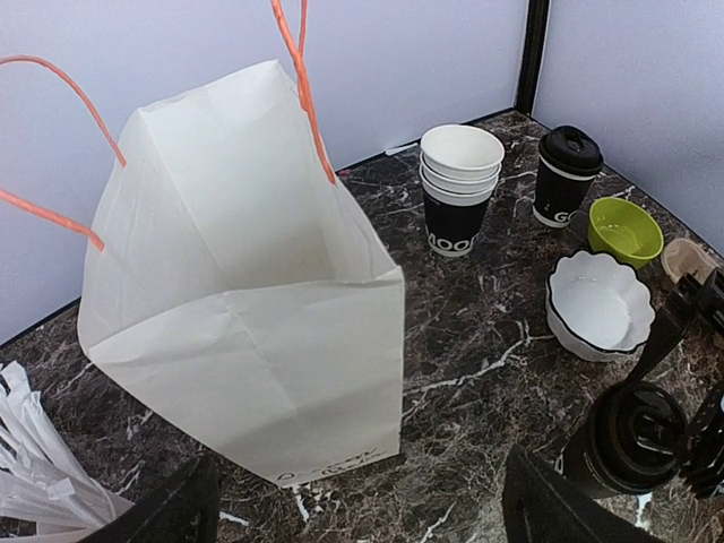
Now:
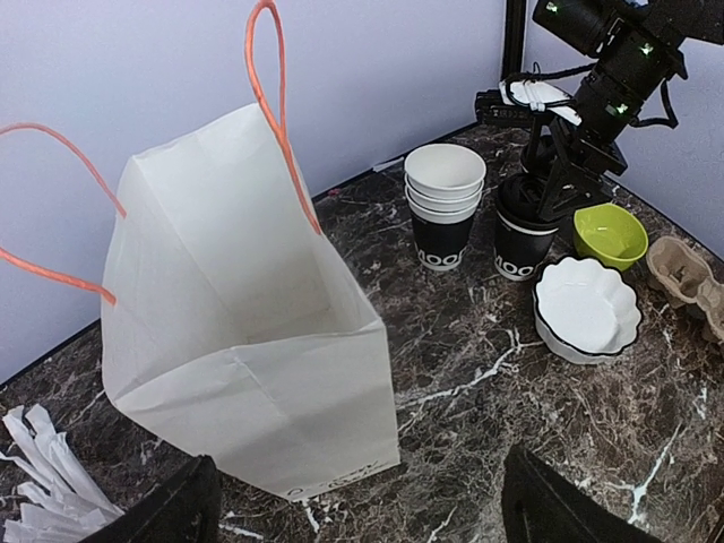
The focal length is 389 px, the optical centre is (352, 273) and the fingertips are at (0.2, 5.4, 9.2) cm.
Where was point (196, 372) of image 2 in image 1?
[182, 321]
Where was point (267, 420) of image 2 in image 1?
[260, 389]
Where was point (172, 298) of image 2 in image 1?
[168, 257]
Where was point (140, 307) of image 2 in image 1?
[131, 260]
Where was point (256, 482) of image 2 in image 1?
[244, 463]
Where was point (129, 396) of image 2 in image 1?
[104, 344]
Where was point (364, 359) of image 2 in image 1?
[376, 320]
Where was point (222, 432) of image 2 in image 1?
[208, 399]
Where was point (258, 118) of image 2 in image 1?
[275, 75]
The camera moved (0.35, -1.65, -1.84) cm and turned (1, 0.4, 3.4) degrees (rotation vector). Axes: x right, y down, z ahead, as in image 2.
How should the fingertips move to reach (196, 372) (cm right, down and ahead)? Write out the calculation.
Match in image 1: (182, 321)
Lens distortion: too large to triangulate
Depth: about 13.7 cm
Right of the camera: about -6.0 cm
Down from the camera: about 3.8 cm
From the fingertips = (right, down, depth) - fingertips = (-6.0, 3.8, 13.7) - (0.2, 5.4, 9.2) = (-6.2, -1.6, 4.5) cm
Would the fingertips close on that exact spot? no
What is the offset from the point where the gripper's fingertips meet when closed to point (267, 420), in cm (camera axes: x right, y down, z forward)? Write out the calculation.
Match in image 1: (260, 389)
Lens distortion: too large to triangulate
Depth: about 17.6 cm
Right of the camera: about -4.1 cm
Down from the camera: about 7.1 cm
From the fingertips = (right, down, depth) - fingertips = (-4.1, 7.1, 17.6) - (0.2, 5.4, 9.2) = (-4.3, 1.7, 8.4) cm
Would the fingertips close on that exact spot? no
